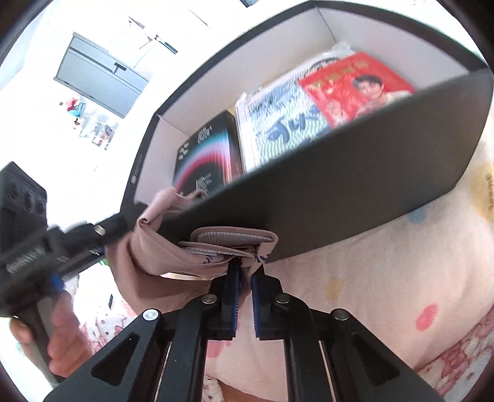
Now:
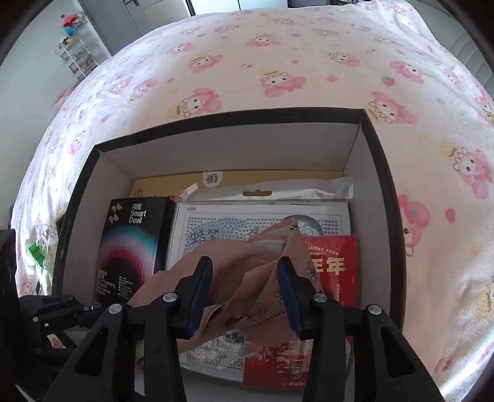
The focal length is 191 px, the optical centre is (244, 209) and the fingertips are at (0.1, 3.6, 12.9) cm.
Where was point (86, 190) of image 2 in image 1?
[154, 139]
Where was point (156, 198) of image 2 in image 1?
[216, 116]
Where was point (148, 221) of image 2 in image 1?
[215, 129]
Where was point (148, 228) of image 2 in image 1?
[217, 131]
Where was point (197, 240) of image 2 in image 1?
[259, 110]
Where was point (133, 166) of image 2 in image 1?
[188, 122]
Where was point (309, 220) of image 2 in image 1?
[327, 60]
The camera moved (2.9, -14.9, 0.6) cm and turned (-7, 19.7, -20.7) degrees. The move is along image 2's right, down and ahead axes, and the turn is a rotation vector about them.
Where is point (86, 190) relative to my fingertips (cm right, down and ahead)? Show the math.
In image 1: (154, 139)
Lens distortion: too large to triangulate
Depth ≈ 16.1 cm
Right of the camera ≈ -18.1 cm
Down from the camera ≈ -2.2 cm
Offset = (right, down, depth) − fingertips = (-18.1, -2.2, 16.1) − (0.1, 3.6, 12.9) = (-18.2, -5.8, 3.2) cm
Between the fingers? no
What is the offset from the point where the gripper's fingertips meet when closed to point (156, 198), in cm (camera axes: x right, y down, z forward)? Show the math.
In image 1: (216, 116)
Lens distortion: small
Corrected for the turn = (216, 116) rotated by (7, -19.7, 20.7) degrees = (186, 58)
Disparity in y = 58 − 198 = -140 px
Pixels from centre = 58 − 209 = -151 px
Depth = (focal length × move down − pixels from centre × move ahead) / disparity = (191 × (-14.9) − (-151) × 0.6) / (-140) = (-2845.9 − (-90.6)) / (-140) = -2755.3 / (-140) = 19.7 cm
Right of the camera ≈ -9.8 cm
Down from the camera ≈ -1.3 cm
Offset = (right, down, depth) − fingertips = (-9.8, -1.3, 19.7) − (0.1, 3.6, 12.9) = (-9.9, -4.9, 6.8) cm
Between the fingers? no
